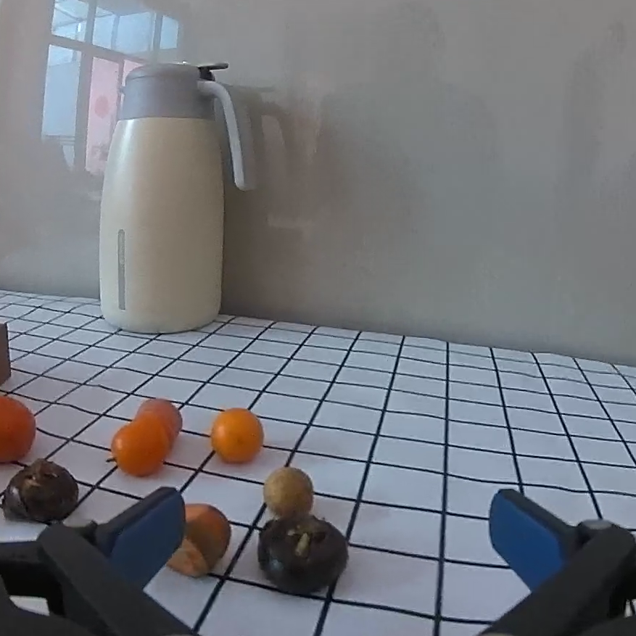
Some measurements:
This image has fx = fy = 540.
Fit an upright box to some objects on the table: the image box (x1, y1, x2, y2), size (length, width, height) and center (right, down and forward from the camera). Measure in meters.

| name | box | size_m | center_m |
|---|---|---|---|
| brown round fruit | [257, 514, 348, 595] | [0.038, 0.025, 0.025] | [-0.007, 0.105, 0.218] |

